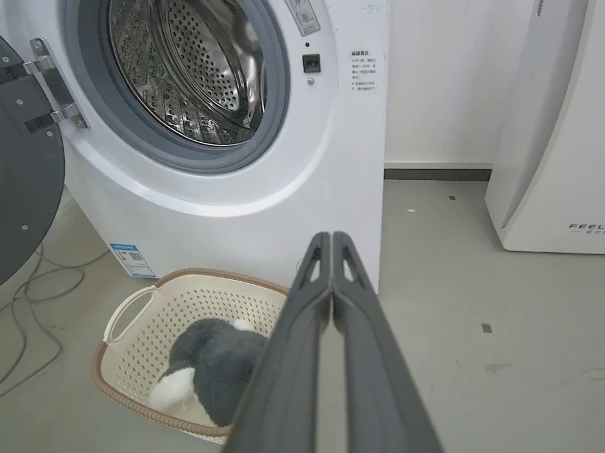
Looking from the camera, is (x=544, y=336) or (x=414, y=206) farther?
(x=414, y=206)

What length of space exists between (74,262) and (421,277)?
0.960 meters

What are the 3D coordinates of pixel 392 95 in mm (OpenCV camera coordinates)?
(253, -372, 852)

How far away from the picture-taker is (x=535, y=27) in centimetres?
52.2

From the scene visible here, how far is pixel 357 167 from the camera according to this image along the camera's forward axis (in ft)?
1.503

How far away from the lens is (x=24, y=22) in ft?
1.474

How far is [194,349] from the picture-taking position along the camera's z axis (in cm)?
51.8

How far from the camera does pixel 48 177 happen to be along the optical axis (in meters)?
0.511

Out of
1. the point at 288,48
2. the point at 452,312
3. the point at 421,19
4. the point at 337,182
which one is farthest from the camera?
the point at 421,19

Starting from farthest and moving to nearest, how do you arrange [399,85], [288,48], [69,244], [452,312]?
[69,244] > [399,85] > [452,312] > [288,48]

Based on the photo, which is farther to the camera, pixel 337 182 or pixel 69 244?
pixel 69 244

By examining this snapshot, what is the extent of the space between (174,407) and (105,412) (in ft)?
0.599

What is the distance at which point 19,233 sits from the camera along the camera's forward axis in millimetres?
499

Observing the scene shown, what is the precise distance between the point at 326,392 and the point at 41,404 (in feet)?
1.767

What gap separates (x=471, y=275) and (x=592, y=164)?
1.038ft

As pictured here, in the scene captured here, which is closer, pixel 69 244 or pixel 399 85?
pixel 399 85

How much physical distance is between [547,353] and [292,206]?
1.759ft

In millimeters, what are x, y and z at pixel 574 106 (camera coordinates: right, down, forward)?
(446, -198, 463)

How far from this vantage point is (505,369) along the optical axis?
0.519m

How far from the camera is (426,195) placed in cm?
94.4

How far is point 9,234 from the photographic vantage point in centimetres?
48.7

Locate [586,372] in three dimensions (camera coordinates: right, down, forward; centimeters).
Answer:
(49.1, 25.4, 48.7)

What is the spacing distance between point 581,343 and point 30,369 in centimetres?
109.4
